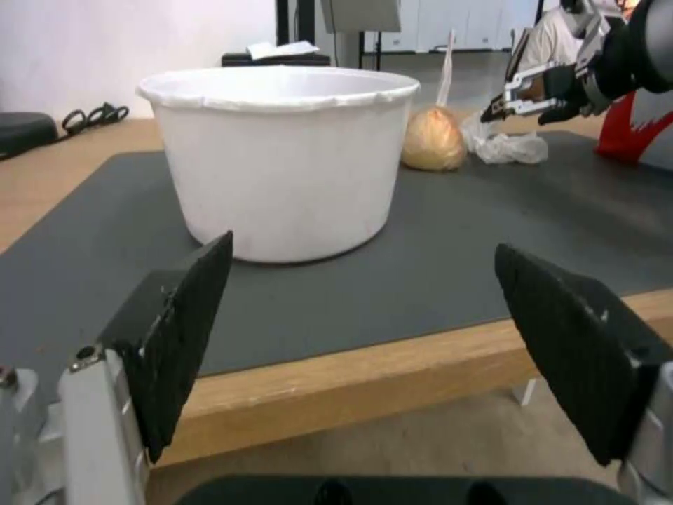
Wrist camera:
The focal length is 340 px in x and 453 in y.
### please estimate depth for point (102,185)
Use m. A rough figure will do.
0.37 m.

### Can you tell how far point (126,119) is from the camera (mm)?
It's roughly 682 mm from the lens.

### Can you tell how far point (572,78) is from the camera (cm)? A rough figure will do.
Point (572,78) sits about 40 cm away.

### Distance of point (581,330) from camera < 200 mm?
Yes

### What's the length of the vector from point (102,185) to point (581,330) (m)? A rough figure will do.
Just about 0.43 m.

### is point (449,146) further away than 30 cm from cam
Yes

